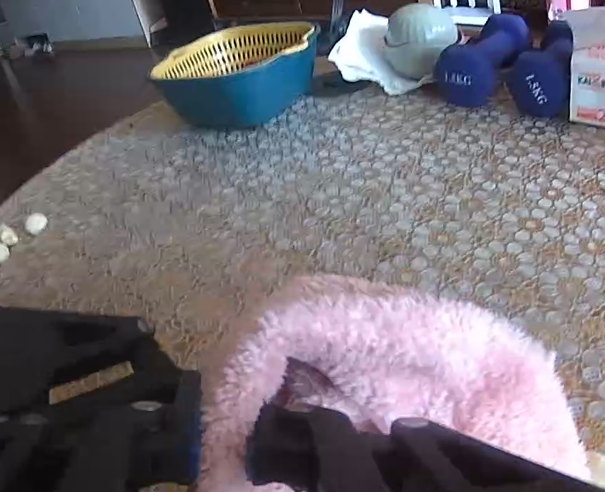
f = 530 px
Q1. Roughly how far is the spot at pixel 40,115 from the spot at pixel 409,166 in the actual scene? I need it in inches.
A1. Around 106.5 inches, point to point.

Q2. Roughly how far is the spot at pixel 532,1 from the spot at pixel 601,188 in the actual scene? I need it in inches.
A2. Around 67.5 inches, point to point.

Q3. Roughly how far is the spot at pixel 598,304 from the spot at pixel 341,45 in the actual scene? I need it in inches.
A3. Around 16.1 inches, point to point.

